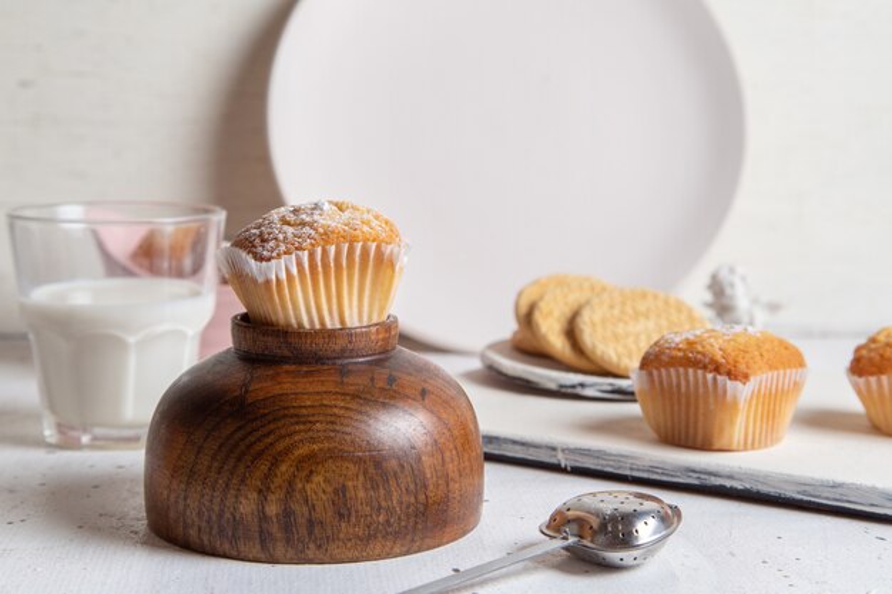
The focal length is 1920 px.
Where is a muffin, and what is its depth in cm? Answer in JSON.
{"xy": [317, 265], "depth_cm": 64.8}
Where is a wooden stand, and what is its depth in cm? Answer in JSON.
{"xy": [314, 450], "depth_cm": 63.8}
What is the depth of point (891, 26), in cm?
109.7
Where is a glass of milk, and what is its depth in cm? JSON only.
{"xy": [111, 308], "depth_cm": 79.4}
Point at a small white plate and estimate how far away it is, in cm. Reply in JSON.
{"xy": [552, 375], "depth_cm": 85.1}
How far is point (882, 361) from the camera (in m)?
0.78
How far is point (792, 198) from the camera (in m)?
1.10
